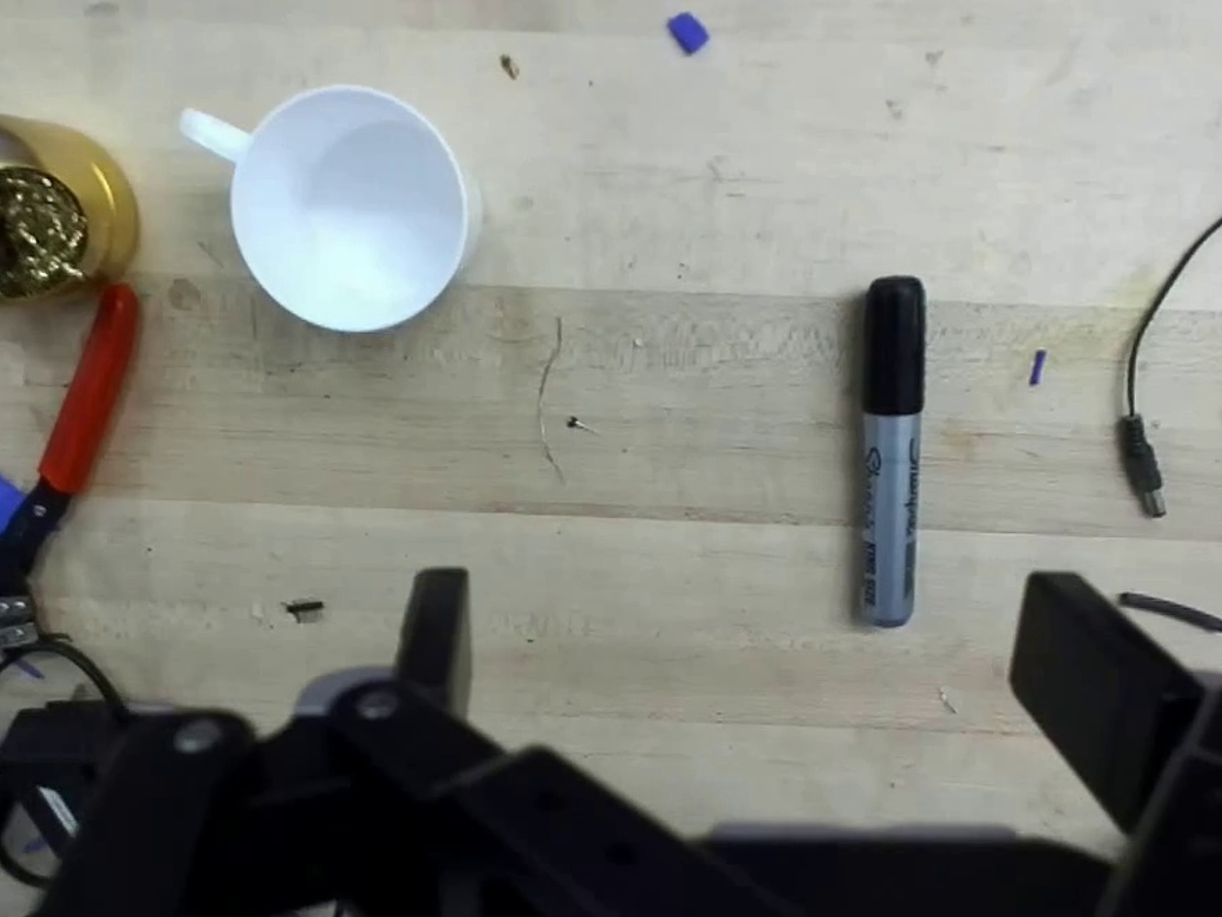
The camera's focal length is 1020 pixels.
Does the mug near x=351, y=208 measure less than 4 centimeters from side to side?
No.
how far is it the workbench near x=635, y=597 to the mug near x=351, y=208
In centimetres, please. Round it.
20
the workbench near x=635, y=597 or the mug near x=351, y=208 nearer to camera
mug
